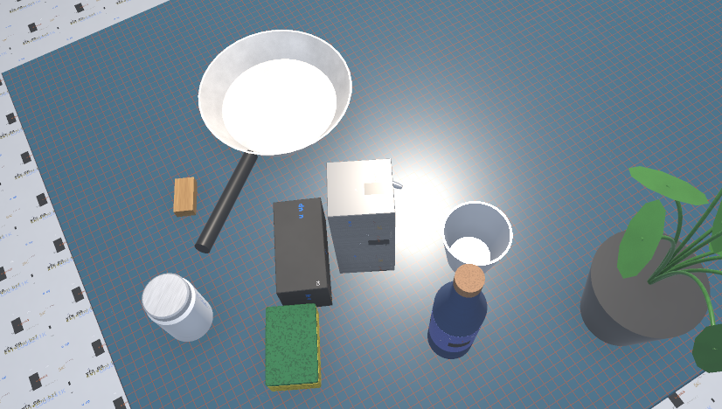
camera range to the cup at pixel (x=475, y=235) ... 863 mm
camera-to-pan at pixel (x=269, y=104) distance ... 988 mm
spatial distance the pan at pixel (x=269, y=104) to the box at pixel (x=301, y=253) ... 306 mm
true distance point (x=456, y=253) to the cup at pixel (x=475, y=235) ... 38 mm
